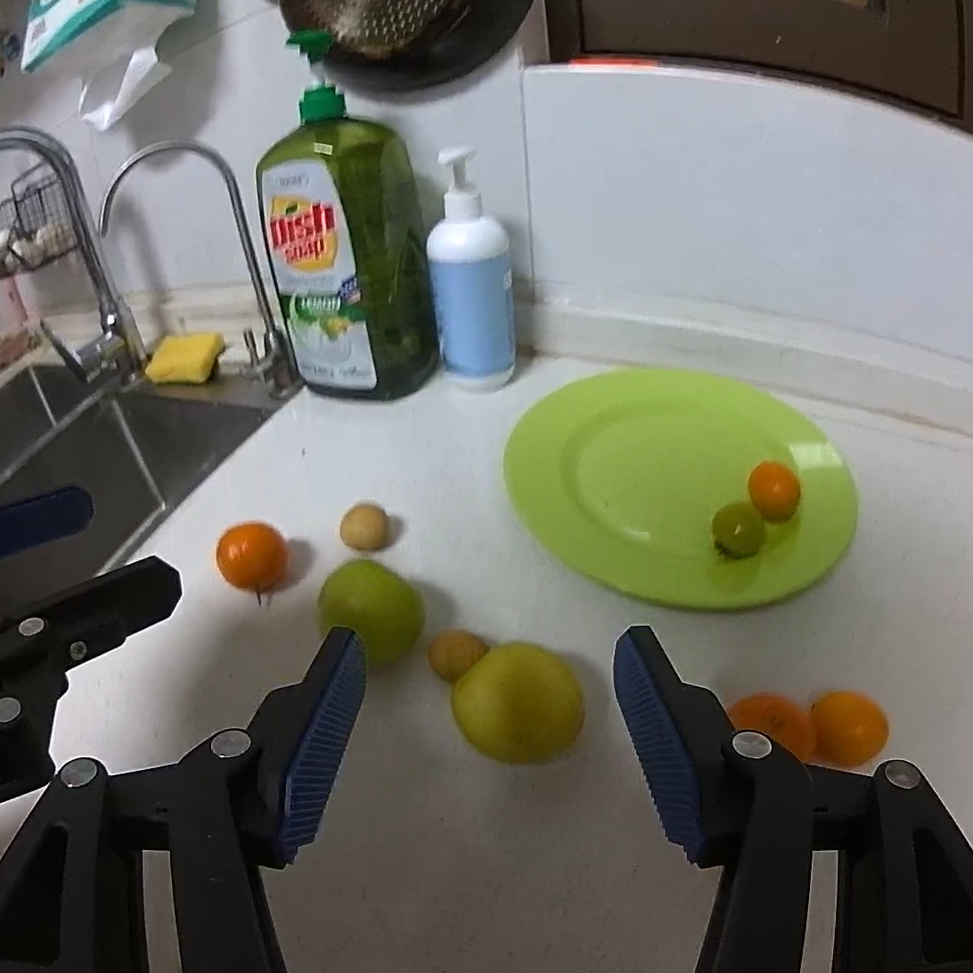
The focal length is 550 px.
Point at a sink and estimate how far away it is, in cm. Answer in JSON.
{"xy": [64, 447], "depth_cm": 48.7}
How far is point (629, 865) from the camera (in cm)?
16.9
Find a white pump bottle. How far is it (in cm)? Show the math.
Location: (471, 296)
Endpoints: (429, 272), (511, 266)
Apparent span = sqrt((511 - 429)^2 + (272 - 266)^2) = 82 px
Real span: about 5.9 cm
Depth = focal length * real span / apparent span = 550 * 5.9 / 82 = 39.6 cm
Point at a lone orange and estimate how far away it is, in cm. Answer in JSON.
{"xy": [251, 556], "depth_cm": 26.9}
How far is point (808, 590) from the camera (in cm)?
26.0
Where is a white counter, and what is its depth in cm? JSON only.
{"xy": [483, 902], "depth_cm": 16.3}
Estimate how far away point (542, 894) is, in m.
0.164
